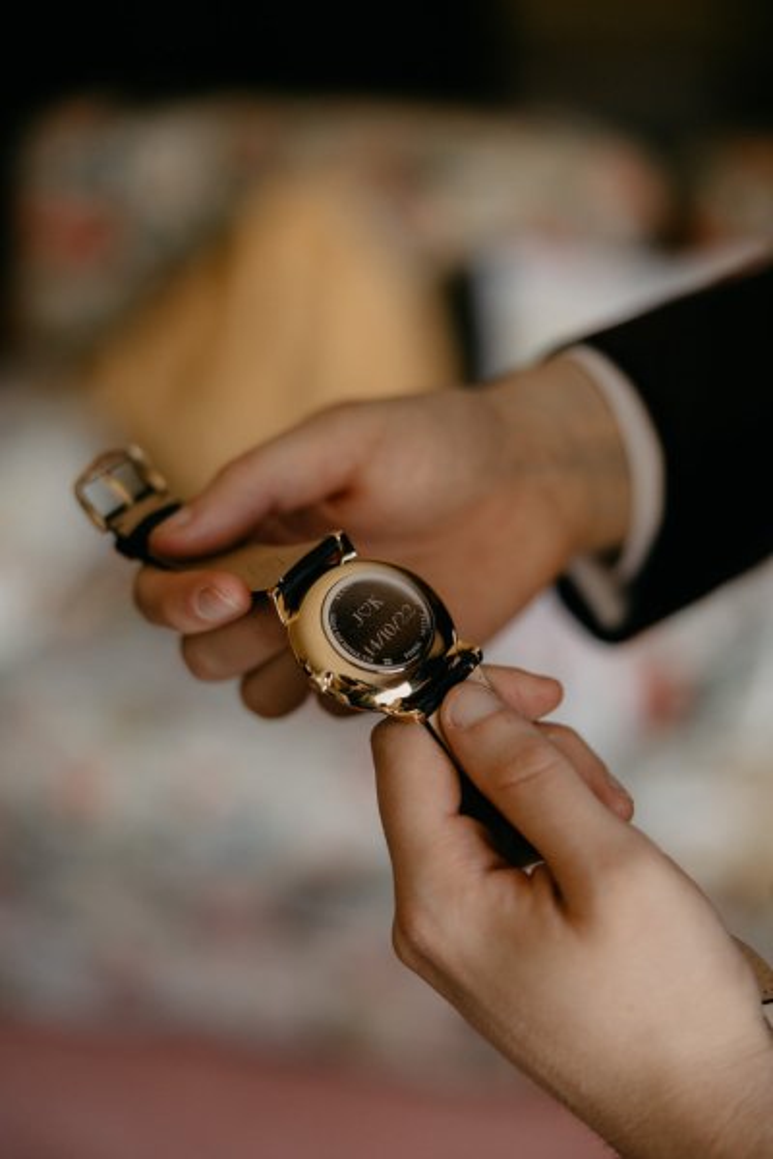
Could you tell me the width of the gold watch case?
[1] 4.7 inches
[2] 7.9 inches
[3] 1.6 inches
[4] 2.8 inches
=> 3
Width across the gold buckle at (116, 485), please.
=> 0.8 inches.
